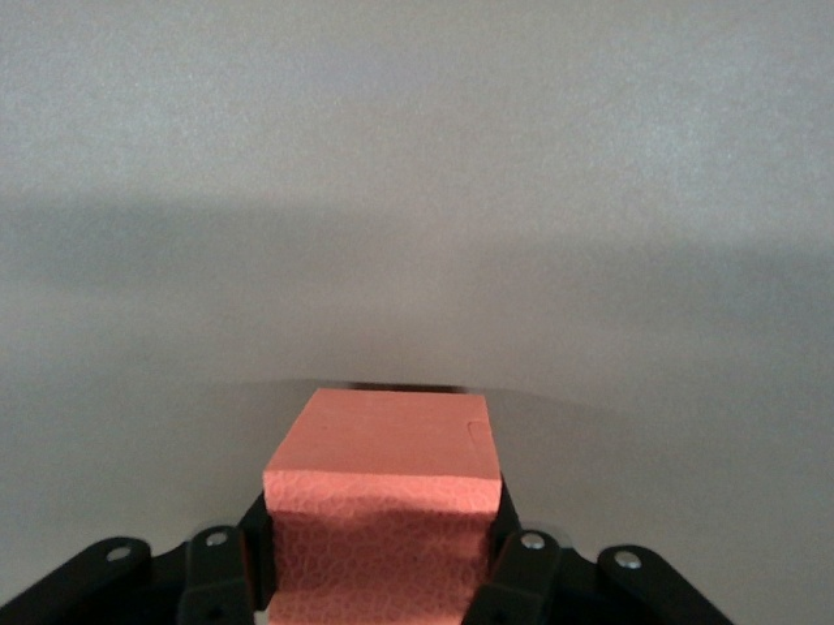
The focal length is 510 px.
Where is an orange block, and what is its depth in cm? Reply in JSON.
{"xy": [383, 481], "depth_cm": 12.3}
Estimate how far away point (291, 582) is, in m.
0.13
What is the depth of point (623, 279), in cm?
17.9
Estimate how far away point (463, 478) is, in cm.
12.3
